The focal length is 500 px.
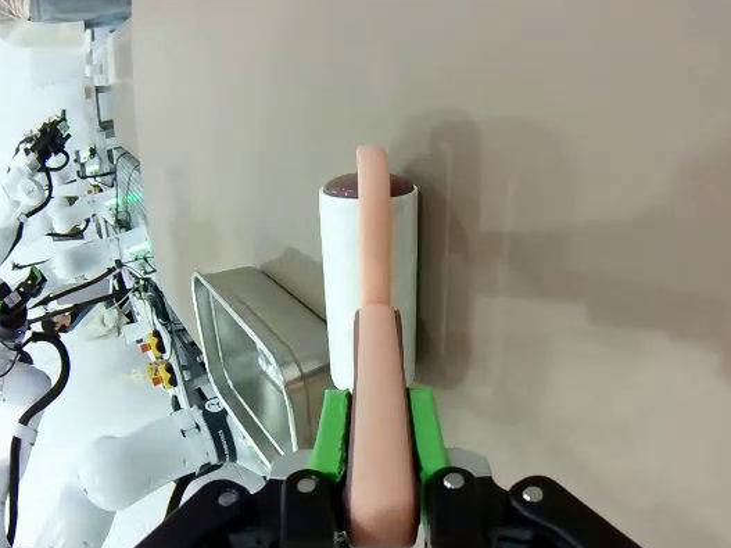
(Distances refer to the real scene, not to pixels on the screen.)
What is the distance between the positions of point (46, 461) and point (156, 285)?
231.3cm

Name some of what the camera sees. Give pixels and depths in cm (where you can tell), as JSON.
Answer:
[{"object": "roller", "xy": [368, 278], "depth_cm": 19.0}, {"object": "pan", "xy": [257, 354]}]

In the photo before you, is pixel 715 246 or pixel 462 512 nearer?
pixel 462 512

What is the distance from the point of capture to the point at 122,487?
0.677 metres

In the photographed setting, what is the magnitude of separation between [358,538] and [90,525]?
80.3 cm

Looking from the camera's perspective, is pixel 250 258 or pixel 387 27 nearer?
pixel 387 27

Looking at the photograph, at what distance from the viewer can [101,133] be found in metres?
3.612

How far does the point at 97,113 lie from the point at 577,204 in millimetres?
4310

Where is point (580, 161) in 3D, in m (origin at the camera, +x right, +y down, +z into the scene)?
(0.073, -0.039, 0.159)

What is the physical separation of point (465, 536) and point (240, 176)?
0.377m

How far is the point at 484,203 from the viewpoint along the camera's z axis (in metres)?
0.201

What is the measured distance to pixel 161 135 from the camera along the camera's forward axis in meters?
0.630

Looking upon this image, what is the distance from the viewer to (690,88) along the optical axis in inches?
4.68

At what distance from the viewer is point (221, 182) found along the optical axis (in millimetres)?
464

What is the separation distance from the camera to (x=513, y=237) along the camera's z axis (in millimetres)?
192

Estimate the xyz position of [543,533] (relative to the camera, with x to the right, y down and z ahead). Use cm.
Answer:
(3.8, 5.6, 9.3)

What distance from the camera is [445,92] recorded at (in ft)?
0.666
